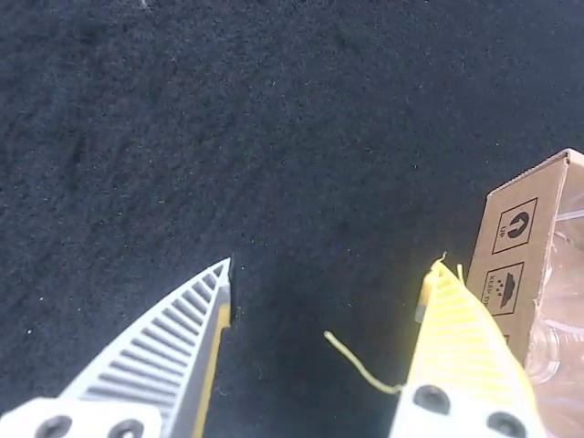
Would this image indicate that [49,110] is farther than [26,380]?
Yes

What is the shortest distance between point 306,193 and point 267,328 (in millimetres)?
66

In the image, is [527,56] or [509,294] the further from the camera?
[527,56]

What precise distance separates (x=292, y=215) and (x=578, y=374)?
0.513 feet

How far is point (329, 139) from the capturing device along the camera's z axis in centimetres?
21.5

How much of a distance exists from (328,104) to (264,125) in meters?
0.038

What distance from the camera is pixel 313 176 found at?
0.675ft

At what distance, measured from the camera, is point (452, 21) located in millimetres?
259

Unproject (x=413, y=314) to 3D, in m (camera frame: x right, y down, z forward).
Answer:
(0.061, 0.047, 0.192)

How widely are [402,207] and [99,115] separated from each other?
0.154 metres

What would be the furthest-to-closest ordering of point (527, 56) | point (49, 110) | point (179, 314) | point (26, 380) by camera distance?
point (527, 56)
point (49, 110)
point (26, 380)
point (179, 314)

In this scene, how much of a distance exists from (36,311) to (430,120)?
0.211 meters

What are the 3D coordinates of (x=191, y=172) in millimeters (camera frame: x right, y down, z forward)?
(-42, -19, 195)

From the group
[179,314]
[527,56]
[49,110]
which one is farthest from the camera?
[527,56]

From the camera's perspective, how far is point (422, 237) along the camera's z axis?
0.206m

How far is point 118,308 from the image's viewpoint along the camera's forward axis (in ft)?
0.558

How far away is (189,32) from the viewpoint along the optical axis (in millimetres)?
221

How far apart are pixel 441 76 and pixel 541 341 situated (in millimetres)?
151

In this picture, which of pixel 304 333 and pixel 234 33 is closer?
pixel 304 333

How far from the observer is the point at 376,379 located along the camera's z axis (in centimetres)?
17.9

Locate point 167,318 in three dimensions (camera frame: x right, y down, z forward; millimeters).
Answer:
(-26, 24, 96)

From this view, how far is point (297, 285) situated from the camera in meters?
0.186

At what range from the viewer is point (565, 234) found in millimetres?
208
